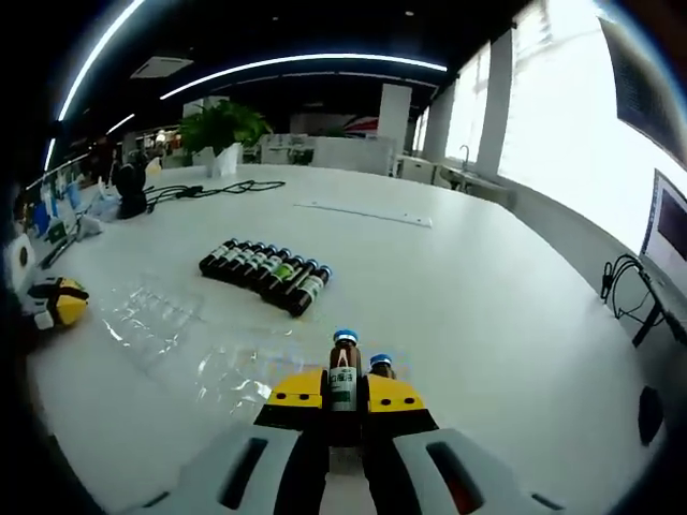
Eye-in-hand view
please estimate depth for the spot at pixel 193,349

5.7 in

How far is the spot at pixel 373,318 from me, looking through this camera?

8.2 in

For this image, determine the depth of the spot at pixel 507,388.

5.5 in

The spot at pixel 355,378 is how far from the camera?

3.9 in

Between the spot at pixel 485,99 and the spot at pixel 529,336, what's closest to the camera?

the spot at pixel 529,336

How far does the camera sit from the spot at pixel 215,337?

6.3 in

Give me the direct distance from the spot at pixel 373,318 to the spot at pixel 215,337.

5.7 in

